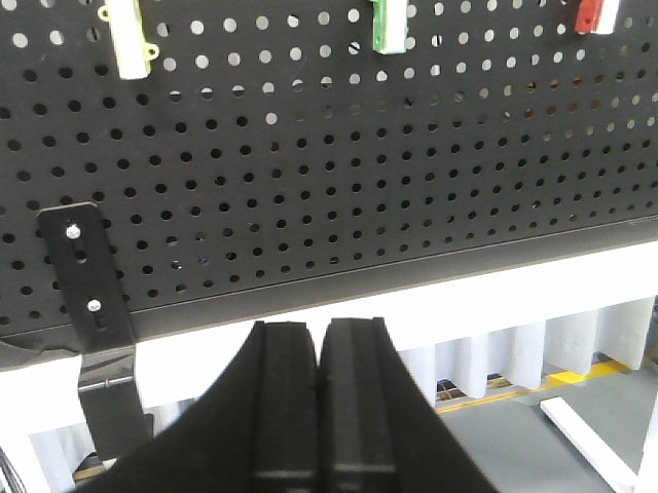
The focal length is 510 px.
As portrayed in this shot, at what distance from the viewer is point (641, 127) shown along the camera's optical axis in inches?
13.35

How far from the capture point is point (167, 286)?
302 millimetres

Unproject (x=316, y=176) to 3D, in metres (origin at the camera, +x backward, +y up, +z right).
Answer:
(-0.296, 0.028, -0.001)

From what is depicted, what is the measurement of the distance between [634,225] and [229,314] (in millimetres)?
298

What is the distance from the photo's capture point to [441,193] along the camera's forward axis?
0.321m

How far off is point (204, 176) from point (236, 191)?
20 mm

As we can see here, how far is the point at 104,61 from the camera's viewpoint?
0.805 ft

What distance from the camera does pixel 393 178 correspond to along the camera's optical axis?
0.308 meters

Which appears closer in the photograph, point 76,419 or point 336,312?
point 76,419

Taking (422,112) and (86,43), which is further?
(422,112)

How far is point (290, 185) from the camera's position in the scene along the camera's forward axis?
0.965 feet

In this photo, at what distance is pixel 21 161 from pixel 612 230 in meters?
0.381

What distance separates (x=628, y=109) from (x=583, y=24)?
7.5 cm

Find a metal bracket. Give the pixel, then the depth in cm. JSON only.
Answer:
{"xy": [87, 289], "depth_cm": 28.6}

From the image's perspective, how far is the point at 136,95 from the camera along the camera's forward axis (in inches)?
10.03

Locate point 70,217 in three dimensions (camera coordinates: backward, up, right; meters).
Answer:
(-0.269, 0.004, -0.130)

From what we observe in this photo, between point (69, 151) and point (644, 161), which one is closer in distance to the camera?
point (69, 151)

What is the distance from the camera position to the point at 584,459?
119.2 centimetres
